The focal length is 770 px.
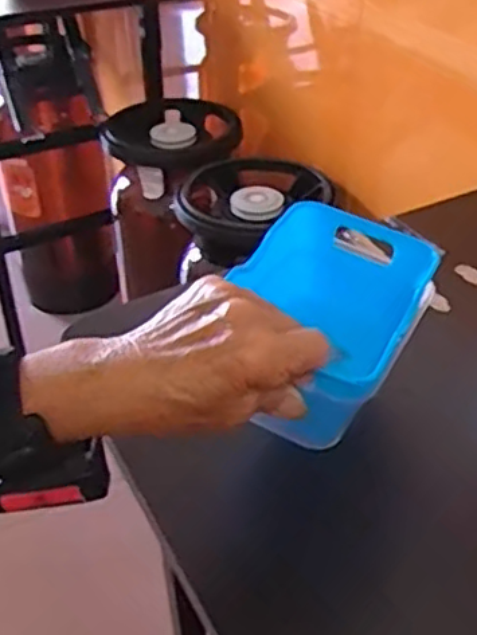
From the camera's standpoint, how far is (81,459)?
0.405m

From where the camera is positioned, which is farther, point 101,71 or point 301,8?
point 101,71

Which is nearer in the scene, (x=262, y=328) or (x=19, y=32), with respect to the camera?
(x=262, y=328)

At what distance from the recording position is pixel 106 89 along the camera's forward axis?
2431 millimetres

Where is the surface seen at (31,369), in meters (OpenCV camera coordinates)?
(-0.096, 0.024, 0.372)

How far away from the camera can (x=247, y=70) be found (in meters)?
1.685

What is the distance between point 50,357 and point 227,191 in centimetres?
81.8

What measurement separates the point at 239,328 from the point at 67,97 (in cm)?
129.4

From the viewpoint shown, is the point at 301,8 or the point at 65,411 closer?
the point at 65,411

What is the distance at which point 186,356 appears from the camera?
14.62 inches

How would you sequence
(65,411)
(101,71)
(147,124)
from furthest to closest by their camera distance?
(101,71), (147,124), (65,411)

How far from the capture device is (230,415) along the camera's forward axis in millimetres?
381

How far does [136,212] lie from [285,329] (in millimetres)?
1014

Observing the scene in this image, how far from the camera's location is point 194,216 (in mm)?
1100

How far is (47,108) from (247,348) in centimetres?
132.6

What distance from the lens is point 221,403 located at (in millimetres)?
374

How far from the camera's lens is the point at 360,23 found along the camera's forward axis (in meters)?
1.591

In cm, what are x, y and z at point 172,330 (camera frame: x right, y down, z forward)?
(-3.2, 0.6, 38.7)

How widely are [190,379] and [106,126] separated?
104.5 cm

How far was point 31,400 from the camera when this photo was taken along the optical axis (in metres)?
0.359

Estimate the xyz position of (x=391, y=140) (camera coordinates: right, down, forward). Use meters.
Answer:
(0.207, -0.241, 1.025)

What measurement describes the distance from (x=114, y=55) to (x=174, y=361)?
2134 mm

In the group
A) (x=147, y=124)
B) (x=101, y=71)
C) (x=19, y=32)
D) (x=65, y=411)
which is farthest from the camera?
(x=101, y=71)
